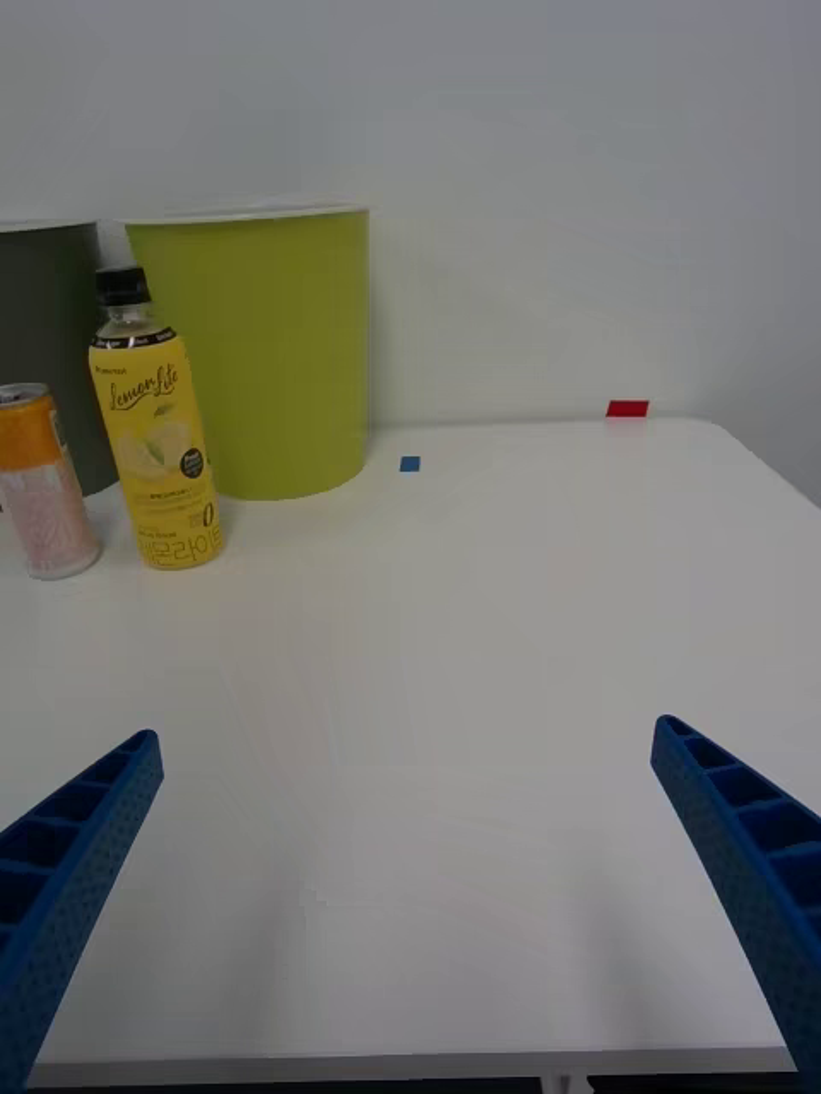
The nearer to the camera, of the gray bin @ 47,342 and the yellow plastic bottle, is the yellow plastic bottle.
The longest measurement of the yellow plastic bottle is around 20.4 centimeters.
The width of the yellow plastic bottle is 6.2 centimeters.
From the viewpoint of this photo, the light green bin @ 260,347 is 52.1 centimeters away.
